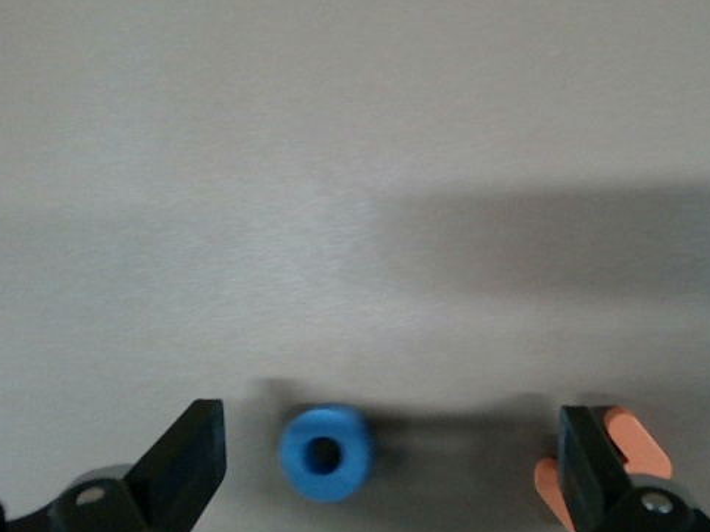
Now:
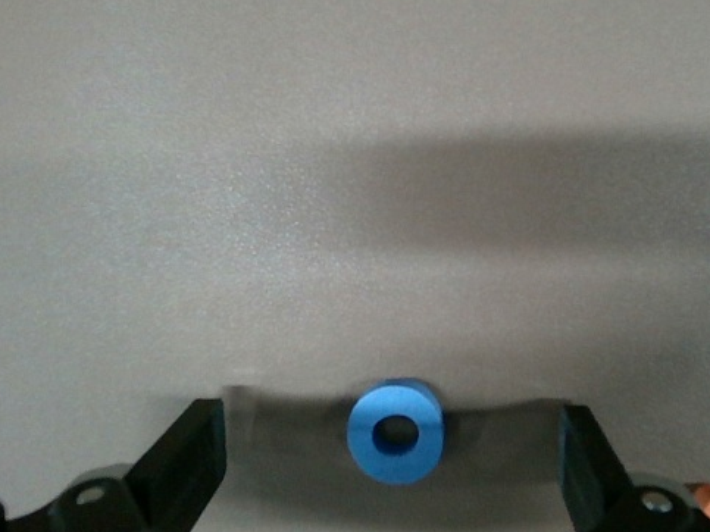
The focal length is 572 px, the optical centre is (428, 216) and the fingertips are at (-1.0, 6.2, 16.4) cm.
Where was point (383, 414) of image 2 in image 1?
[312, 435]
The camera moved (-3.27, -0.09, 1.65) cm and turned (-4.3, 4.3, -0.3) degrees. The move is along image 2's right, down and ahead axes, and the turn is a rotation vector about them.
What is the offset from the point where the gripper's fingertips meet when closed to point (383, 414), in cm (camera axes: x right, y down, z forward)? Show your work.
In image 1: (312, 435)
Lens distortion: small
With the camera's turn undone = (312, 435) rotated by (4.3, -4.3, 0.3) degrees = (269, 390)
Disparity in x = 269 - 383 = -114 px
Pixels from centre = 269 - 428 = -159 px
Depth = (focal length × move right - pixels from centre × move ahead) / disparity = (572 × (-3.27) - (-159) × 1.65) / (-114) = (-1870.44 - (-262.35)) / (-114) = -1608.09 / (-114) = 14.1 cm
Right of the camera = (x - centre x) × depth / focal length = (383 - 428) × 14.1 / 572 = -1.1 cm
Down from the camera = (y - centre y) × depth / focal length = (414 - 216) × 14.1 / 572 = 4.9 cm
From the fingertips = (right, down, depth) - fingertips = (-1.1, 4.9, 14.1) - (-1.0, 6.2, 16.4) = (-0.1, -1.3, -2.3) cm
Would the fingertips close on that exact spot? maybe
